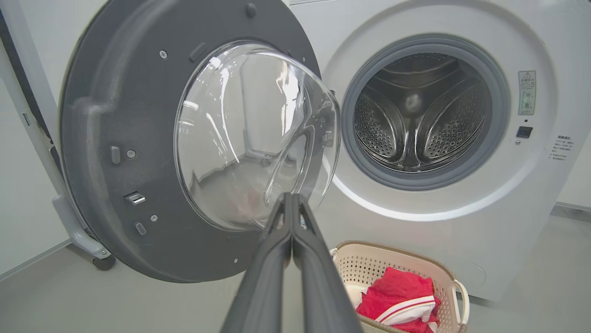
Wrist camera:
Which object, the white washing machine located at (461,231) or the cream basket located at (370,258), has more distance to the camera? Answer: cream basket
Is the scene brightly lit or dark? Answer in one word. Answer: Bright
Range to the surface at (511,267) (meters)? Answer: 0.486
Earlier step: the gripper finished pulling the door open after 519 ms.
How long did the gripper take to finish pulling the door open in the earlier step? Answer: It took 519 ms to finish pulling the door open.
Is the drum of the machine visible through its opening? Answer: Yes, the metal drum can be seen through the round opening.
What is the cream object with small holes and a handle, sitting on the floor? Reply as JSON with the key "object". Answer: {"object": "basket"}
